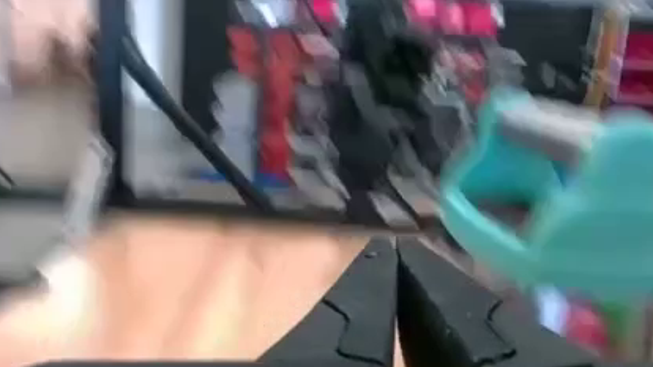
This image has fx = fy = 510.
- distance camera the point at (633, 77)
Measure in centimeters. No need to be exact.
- The point at (633, 77) sits about 425 cm away.
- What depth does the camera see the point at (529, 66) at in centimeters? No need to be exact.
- 461 cm.
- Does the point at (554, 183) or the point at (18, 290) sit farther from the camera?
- The point at (18, 290) is deeper.
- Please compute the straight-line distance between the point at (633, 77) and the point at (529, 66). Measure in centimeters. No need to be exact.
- ~86 cm
